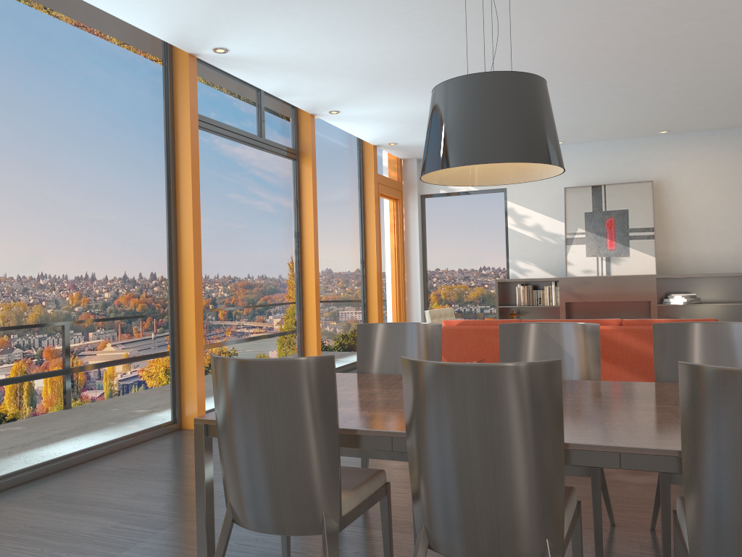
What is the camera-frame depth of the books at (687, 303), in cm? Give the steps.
Edges: (659, 303), (701, 302)
Actual size parallel to the image plane ≈ 56.4 cm
Size in the image = √((701 - 659)² + (303 - 302)²) = 42 px
Focal length ≈ 640 px
Depth = focal length × actual size / size in the image = 640 × 56.4 / 42 = 859.4 cm
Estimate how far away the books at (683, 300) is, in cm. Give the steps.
Edges: (662, 301), (700, 300)
Actual size parallel to the image plane ≈ 51.2 cm
Size in the image = √((700 - 662)² + (301 - 300)²) = 38 px
Depth = focal length × actual size / size in the image = 640 × 51.2 / 38 = 862.3 cm
